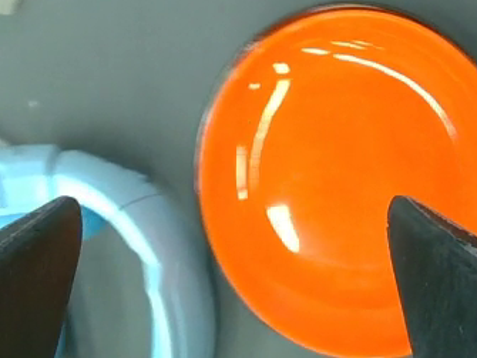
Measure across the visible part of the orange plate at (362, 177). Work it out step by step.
Actual size ≈ 15.0 cm
Edge pixels: (236, 291), (471, 62)
Size in the image = √((471 − 236)² + (291 − 62)²) = 328 px
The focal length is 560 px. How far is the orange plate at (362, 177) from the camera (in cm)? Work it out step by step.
Depth = focal length × actual size ÷ size in the image = 560 × 15.0 ÷ 328 = 25.6 cm
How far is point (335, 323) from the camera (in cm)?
24.7
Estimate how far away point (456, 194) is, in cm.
22.7
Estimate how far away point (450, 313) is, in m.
0.106
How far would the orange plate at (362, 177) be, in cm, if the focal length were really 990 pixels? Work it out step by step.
Depth = focal length × actual size ÷ size in the image = 990 × 15.0 ÷ 328 = 45.3 cm
